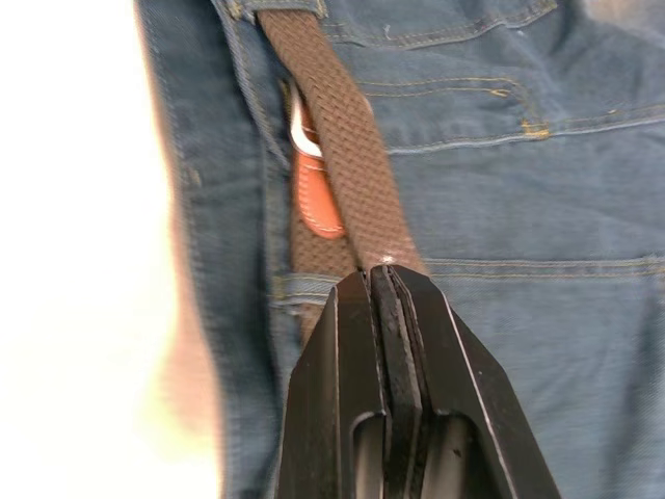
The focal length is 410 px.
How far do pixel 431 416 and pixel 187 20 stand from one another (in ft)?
0.60

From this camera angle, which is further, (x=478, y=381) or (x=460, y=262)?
(x=460, y=262)

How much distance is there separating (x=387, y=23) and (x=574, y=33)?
0.12 meters

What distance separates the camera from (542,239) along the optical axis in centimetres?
20.4

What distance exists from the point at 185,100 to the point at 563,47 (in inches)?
8.80

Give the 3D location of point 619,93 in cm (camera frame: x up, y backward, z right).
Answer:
(9.3, -24.3, 17.3)

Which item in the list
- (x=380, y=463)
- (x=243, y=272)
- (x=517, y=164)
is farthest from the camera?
(x=517, y=164)

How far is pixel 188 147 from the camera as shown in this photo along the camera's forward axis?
159 mm

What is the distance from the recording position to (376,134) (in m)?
0.16

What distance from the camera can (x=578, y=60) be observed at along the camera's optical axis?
0.24m

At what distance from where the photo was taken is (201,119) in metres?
0.17

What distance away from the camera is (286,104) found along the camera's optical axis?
16.9 cm

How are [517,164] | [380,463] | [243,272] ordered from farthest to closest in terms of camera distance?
[517,164] > [243,272] > [380,463]

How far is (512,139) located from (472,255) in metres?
0.07

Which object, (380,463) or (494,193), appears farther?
(494,193)

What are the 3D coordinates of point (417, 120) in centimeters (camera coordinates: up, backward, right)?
(6.1, -19.6, 4.0)

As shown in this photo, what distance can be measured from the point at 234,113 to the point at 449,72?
118mm

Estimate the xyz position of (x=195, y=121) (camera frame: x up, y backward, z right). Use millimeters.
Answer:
(51, -164, -55)

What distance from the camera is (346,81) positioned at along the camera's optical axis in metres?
0.16

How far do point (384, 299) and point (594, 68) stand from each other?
0.26m

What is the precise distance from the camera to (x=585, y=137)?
230 mm

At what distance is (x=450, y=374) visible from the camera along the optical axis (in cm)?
6.1
